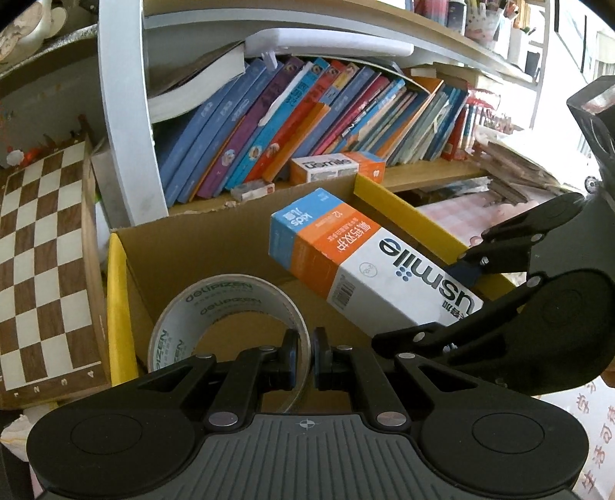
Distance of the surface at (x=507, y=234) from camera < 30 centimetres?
yes
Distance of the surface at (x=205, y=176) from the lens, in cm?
36.0 centimetres
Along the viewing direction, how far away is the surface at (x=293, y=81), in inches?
13.1 inches
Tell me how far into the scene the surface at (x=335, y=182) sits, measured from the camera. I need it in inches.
10.6 inches
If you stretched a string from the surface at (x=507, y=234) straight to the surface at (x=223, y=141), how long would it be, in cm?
34.3 centimetres
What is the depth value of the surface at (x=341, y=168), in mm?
398 millimetres
